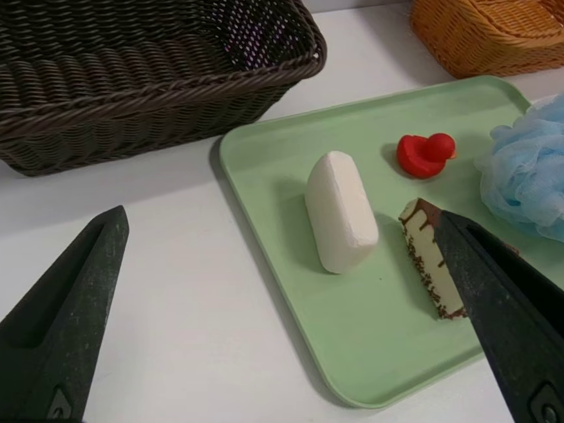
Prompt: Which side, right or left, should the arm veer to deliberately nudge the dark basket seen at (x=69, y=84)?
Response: Left.

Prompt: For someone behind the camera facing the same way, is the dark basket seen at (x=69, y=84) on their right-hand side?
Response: No.

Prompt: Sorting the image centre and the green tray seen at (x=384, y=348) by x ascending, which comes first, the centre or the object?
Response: The centre.

